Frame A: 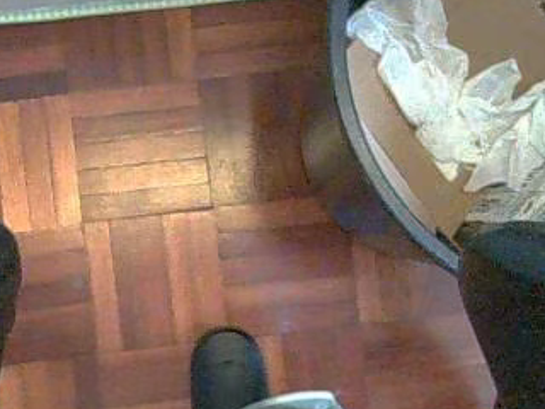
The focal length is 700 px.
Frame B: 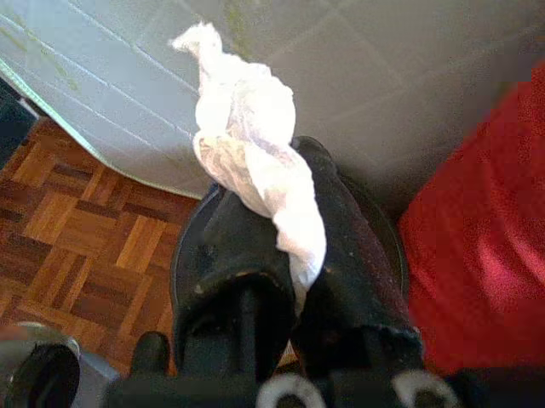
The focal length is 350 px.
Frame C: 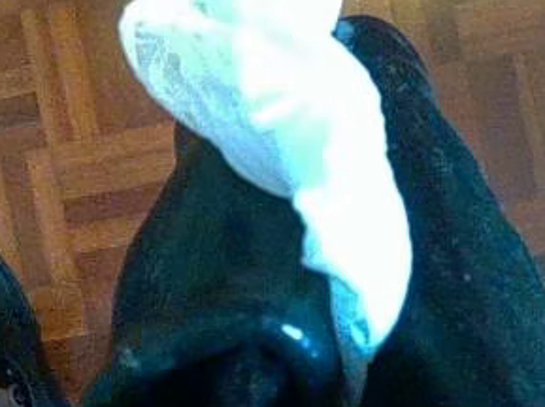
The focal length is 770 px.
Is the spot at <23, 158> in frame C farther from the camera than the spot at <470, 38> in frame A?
yes
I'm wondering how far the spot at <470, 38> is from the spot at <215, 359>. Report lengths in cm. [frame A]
33.3
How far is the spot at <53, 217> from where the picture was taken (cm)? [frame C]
66.8
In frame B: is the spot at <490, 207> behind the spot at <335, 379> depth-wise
yes
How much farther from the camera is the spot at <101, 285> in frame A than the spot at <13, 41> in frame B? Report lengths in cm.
19.9
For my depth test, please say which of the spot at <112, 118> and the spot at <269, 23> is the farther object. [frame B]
spot at <112, 118>
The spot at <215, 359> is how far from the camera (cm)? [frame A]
61.0
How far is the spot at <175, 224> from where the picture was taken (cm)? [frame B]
76.0
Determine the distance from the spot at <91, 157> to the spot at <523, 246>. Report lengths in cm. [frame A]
56.9
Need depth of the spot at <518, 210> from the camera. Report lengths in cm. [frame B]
20.7
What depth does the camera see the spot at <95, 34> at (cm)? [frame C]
63.7
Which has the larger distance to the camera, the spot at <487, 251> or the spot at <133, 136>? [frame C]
spot at <133, 136>
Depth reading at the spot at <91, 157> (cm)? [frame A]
62.5
